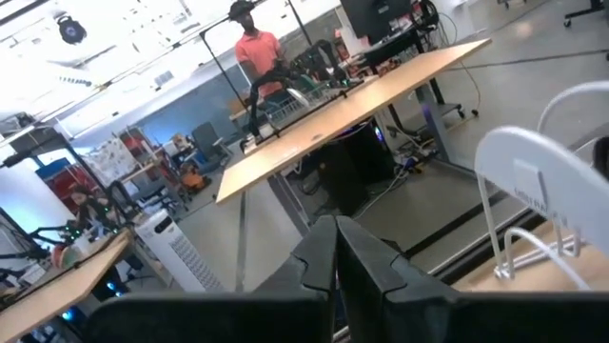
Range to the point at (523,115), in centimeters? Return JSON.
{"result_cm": 240.8}
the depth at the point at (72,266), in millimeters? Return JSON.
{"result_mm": 2570}
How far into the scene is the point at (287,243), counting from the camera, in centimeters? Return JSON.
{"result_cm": 255.5}
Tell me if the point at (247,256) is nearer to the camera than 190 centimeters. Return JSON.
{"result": false}
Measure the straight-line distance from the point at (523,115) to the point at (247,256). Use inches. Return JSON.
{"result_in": 100.3}
